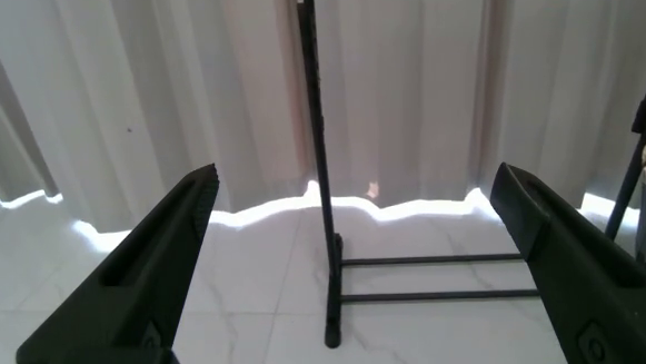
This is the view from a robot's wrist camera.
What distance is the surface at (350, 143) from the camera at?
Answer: 117.1cm.
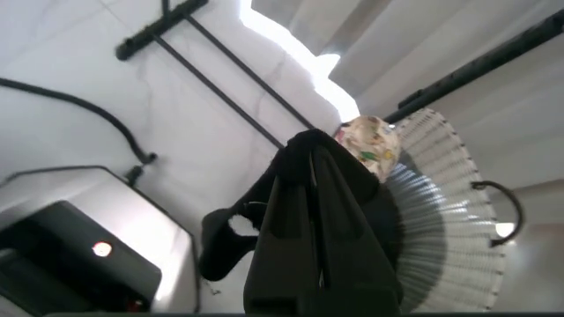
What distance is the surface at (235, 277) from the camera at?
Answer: 87.4cm.
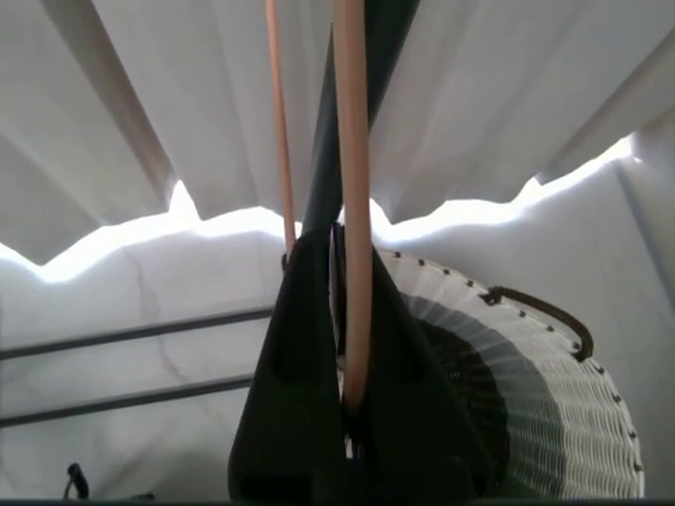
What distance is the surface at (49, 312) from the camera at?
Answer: 98.6cm.
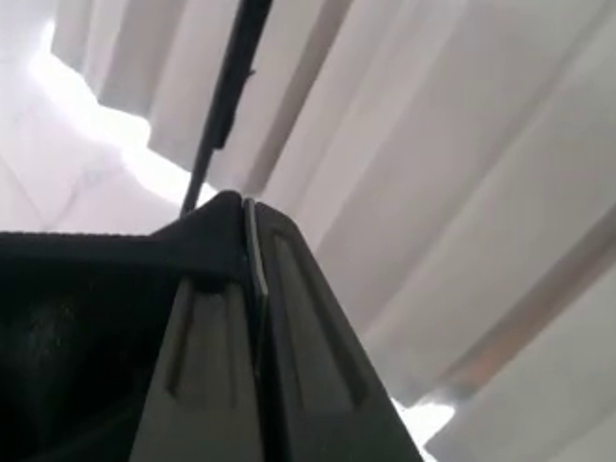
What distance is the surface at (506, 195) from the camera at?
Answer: 103.1cm.
